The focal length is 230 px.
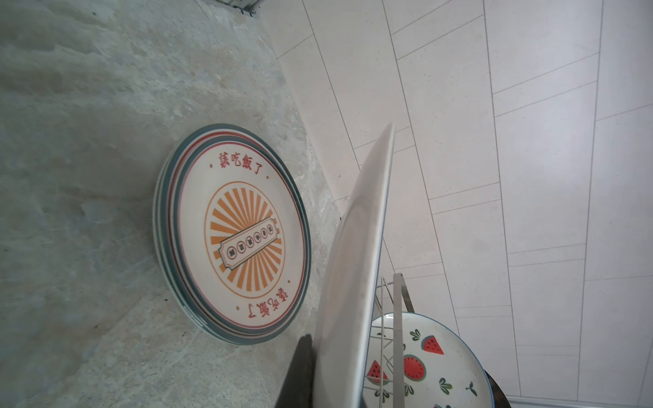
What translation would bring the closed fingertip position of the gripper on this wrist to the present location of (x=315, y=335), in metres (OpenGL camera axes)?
(0.001, 0.010, 0.010)

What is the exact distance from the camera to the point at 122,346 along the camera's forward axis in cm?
14.2

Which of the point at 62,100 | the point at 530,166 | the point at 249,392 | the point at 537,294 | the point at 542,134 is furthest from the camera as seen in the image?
the point at 537,294

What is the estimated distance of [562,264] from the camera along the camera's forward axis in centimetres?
50.2

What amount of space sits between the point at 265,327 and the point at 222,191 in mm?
128

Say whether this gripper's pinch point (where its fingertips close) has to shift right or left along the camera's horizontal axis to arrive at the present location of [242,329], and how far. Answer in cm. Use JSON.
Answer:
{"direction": "left", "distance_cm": 6.0}

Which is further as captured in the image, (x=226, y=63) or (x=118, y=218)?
(x=226, y=63)

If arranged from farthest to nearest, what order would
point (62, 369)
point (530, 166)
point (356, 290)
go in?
point (530, 166)
point (62, 369)
point (356, 290)

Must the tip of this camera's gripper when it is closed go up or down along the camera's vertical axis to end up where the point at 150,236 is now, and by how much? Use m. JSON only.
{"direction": "up", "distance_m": 0.038}

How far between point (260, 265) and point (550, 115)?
1.728 feet

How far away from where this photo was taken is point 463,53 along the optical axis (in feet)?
1.24

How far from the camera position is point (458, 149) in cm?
45.1

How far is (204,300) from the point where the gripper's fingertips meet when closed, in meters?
0.10

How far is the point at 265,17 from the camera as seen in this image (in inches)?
16.78

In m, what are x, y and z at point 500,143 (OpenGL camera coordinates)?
(0.348, 0.130, -0.427)

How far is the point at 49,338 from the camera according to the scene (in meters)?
0.12

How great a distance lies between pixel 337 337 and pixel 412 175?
49.1 centimetres

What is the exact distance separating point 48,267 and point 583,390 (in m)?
1.14

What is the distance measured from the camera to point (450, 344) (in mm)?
401

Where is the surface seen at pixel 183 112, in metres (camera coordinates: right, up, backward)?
(-0.125, 0.094, -0.217)

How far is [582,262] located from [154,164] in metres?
0.77

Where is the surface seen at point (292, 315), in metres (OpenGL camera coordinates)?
(-0.026, -0.104, -0.258)

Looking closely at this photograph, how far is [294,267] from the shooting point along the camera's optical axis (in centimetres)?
29.3

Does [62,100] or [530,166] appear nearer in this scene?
[62,100]

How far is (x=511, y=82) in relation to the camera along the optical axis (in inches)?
14.99

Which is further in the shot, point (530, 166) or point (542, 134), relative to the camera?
point (530, 166)

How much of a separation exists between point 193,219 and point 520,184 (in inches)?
22.63
